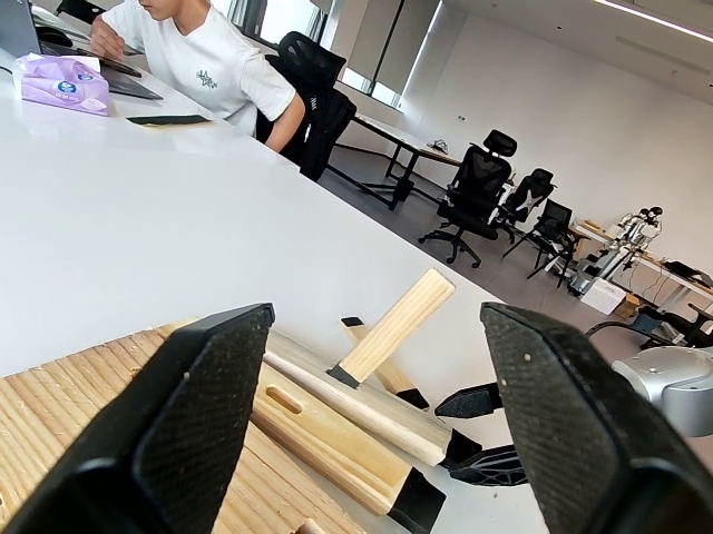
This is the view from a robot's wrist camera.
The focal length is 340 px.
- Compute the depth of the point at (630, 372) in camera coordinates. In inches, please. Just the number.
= 9.7
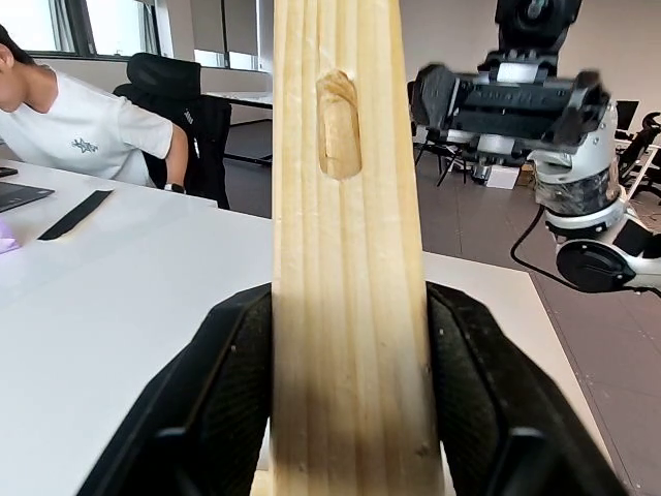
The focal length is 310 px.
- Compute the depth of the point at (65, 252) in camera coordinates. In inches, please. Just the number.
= 22.1
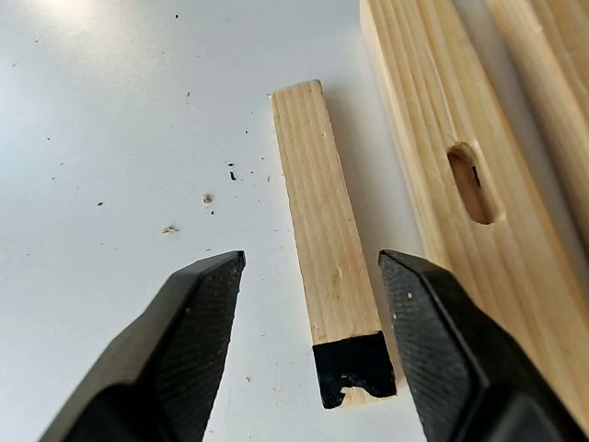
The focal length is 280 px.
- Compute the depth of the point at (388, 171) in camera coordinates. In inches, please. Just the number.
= 5.5
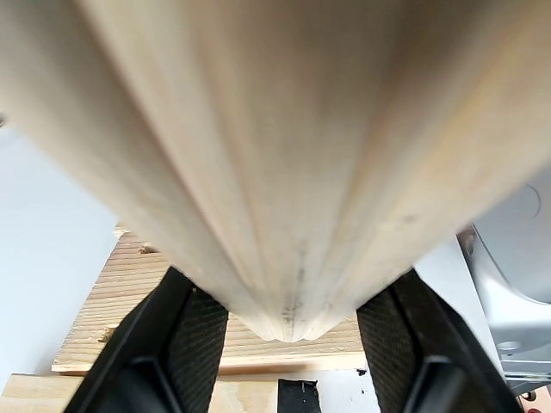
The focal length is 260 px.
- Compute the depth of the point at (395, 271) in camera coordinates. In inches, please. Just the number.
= 2.4
